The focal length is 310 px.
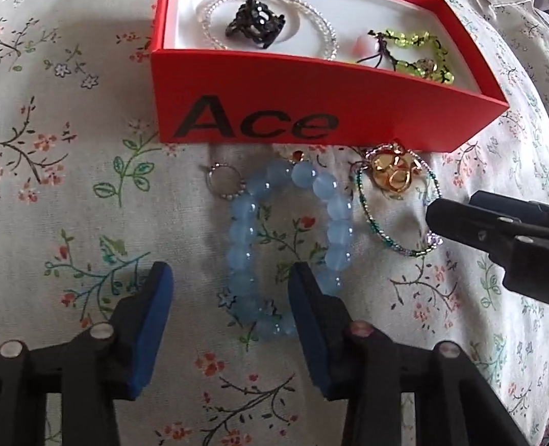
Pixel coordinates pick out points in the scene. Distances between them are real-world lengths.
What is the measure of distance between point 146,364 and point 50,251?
70mm

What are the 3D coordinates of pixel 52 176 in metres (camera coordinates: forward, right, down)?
(0.111, -0.096, -0.019)

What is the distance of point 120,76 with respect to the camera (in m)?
0.135

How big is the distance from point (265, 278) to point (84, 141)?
102 mm

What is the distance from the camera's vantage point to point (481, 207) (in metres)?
0.174

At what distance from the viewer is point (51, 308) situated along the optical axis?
10.1 cm

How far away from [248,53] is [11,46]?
0.520 feet

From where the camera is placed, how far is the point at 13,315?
9.3cm

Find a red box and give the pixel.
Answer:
(293, 112)

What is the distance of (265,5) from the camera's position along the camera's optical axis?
11.2cm

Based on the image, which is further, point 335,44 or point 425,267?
point 425,267

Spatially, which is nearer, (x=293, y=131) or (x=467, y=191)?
(x=293, y=131)

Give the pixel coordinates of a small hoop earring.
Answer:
(225, 180)

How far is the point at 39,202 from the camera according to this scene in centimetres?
10.6

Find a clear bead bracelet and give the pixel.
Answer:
(323,29)

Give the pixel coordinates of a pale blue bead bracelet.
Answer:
(243, 239)

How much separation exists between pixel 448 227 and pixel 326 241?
66 millimetres

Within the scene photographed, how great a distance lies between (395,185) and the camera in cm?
15.6

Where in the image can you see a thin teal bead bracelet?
[373, 221]

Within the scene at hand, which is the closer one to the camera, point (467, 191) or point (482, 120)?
point (482, 120)

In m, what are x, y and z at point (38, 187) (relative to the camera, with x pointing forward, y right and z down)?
(0.107, -0.101, -0.013)

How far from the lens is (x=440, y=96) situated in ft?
0.389
